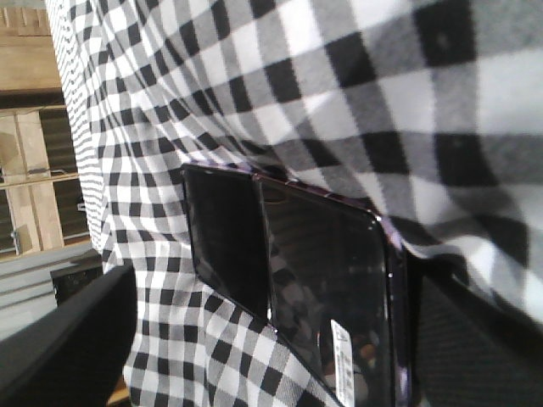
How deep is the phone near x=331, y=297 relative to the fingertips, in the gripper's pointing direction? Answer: approximately 0.012 meters
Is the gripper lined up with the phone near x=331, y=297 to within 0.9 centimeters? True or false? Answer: false
